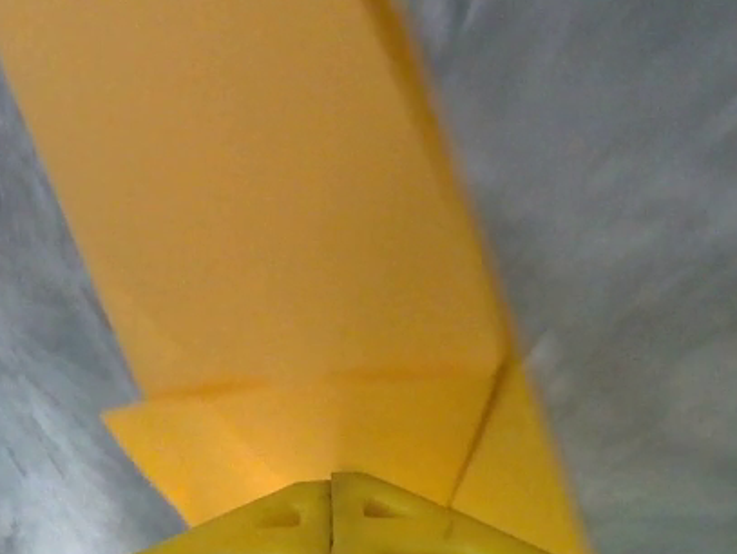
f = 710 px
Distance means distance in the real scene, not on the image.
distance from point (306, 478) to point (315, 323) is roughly 1.1 inches
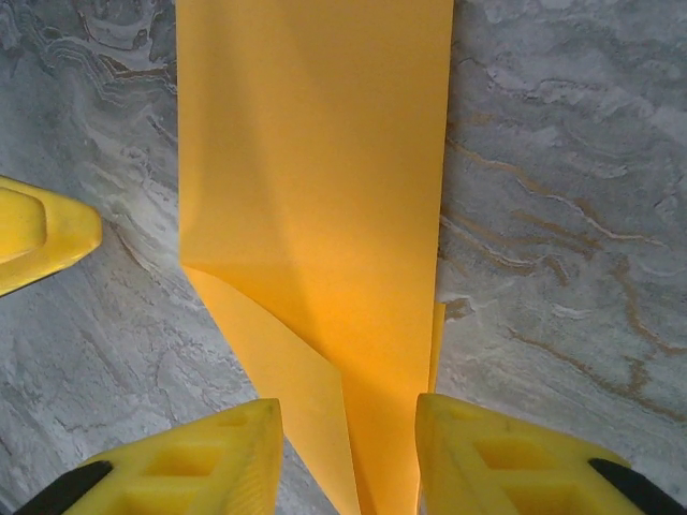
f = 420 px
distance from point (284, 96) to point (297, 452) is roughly 4.9 inches
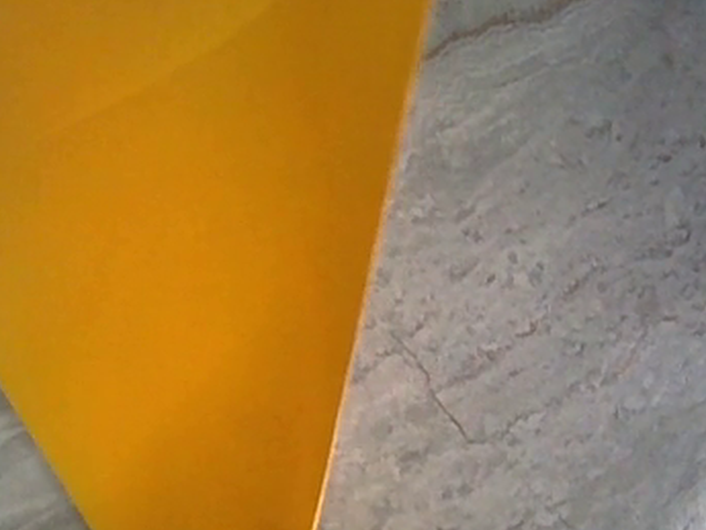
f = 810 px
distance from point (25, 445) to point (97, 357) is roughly 0.5 inches
